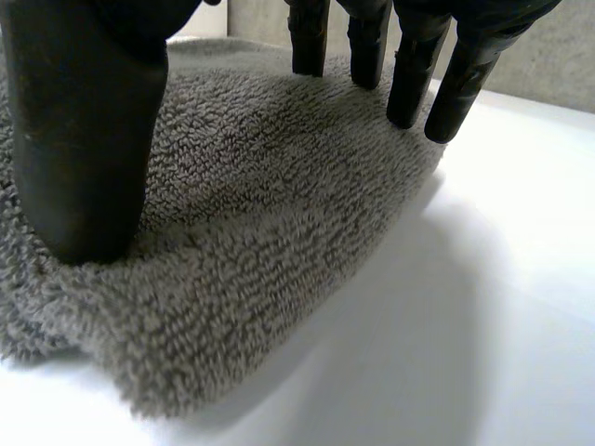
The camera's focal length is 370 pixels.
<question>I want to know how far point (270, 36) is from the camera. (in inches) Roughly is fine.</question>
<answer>33 inches</answer>
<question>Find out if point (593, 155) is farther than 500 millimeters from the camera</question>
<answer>No</answer>
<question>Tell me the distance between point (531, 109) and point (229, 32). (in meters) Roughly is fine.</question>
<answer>0.72 meters</answer>
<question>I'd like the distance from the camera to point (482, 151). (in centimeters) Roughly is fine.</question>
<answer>32 centimeters</answer>
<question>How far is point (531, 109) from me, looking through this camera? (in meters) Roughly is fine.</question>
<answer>0.51 meters</answer>
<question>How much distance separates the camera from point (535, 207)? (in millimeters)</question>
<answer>229 millimeters</answer>
